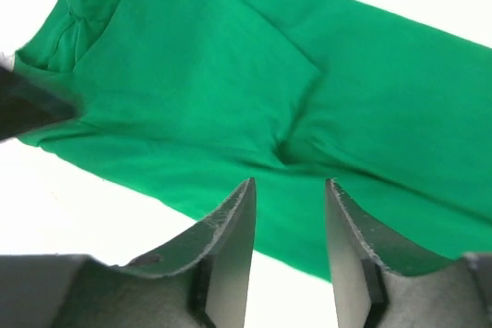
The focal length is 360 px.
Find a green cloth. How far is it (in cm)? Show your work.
Position in the image: (214, 71)
Opposite edges: (263, 252), (352, 1)
Span in the image = √((352 − 263)² + (252 − 1)²) = 266 px
True span ≈ 21.1 cm
Distance from the camera = focal length × true span ÷ span in the image = 360 × 21.1 ÷ 266 = 28.6 cm
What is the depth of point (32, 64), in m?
0.33
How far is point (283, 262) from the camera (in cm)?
28.7
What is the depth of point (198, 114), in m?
0.29
